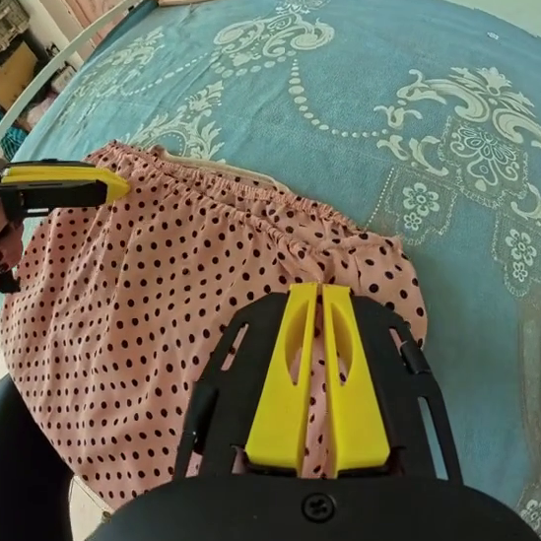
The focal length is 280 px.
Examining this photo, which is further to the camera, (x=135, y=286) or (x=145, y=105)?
(x=145, y=105)

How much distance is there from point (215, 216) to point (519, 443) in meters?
0.339

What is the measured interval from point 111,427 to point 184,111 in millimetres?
393

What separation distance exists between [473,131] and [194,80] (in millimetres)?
406

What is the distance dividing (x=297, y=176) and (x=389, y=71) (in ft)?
0.699

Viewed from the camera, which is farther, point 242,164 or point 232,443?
point 242,164

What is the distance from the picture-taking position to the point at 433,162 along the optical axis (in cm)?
23.8

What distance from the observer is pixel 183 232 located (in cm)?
26.5

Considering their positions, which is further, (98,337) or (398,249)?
(98,337)

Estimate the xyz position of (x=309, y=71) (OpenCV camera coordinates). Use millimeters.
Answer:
(42, -273, 325)

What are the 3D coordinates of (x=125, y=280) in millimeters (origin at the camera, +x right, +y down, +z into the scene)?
(-143, 7, 258)

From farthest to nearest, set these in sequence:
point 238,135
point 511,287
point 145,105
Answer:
point 145,105, point 238,135, point 511,287

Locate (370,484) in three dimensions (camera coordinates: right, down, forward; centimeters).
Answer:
(1.8, 4.3, 4.2)

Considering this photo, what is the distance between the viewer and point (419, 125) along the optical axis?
0.256 meters

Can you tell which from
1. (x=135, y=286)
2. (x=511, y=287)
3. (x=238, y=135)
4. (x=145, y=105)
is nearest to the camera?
(x=511, y=287)

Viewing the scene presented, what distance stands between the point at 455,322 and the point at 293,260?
141 millimetres

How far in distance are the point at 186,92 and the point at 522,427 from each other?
57.7 centimetres

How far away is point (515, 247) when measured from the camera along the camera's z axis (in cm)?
18.7

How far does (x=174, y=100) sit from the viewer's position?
379mm

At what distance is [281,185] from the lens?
0.859 ft

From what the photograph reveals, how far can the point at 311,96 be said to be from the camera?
1.007 ft

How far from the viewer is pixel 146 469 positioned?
7.62 inches

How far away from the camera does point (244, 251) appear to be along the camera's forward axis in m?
0.242
